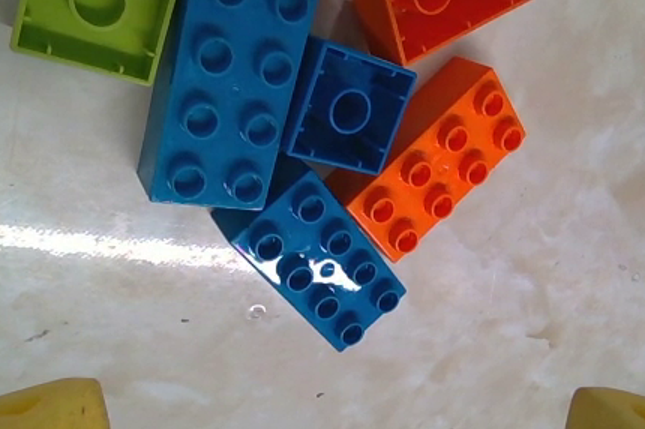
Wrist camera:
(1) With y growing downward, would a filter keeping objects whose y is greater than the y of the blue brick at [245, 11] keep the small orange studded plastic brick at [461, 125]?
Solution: yes
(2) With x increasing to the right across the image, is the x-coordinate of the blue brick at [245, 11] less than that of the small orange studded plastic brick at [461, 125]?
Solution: yes
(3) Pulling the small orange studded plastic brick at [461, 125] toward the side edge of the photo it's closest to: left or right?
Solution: right
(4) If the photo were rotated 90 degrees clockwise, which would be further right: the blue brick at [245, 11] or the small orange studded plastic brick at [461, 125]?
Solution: the blue brick
